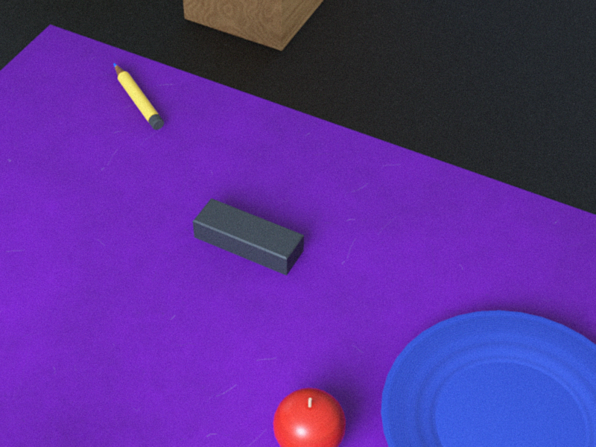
Q1. Is the marker @ <139, 98> less than 2000 millimeters from the camera?
A1. yes

Q2. Which is the far one, point <550, 370> or point <105, 142>?
A2. point <105, 142>

Q3. Give me the depth of point <315, 346>. Use millimetres. Just the number.
A3. 999

Q4. For this image, determine the depth of the block @ <249, 236>. Use millimetres. Just the number.
A4. 1053

Q5. Distance between the marker @ <139, 98> and the block @ <249, 236> please
Use millimetres. Just the number.
A5. 250

Q6. Which one is closer to the lens, point <24, 359> or point <299, 55>, in this image?
A6. point <24, 359>

Q7. Give me the range from the camera to point <520, 362>. Use millimetres. Just the number.
A7. 983

